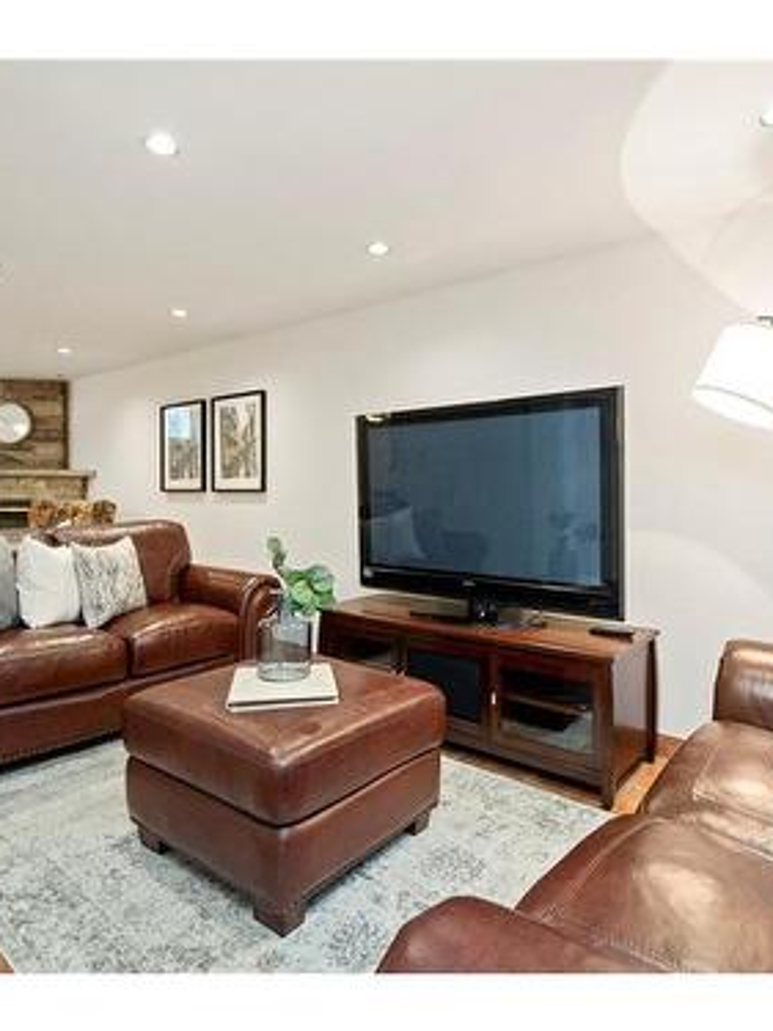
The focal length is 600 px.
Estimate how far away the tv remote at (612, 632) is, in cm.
237.1
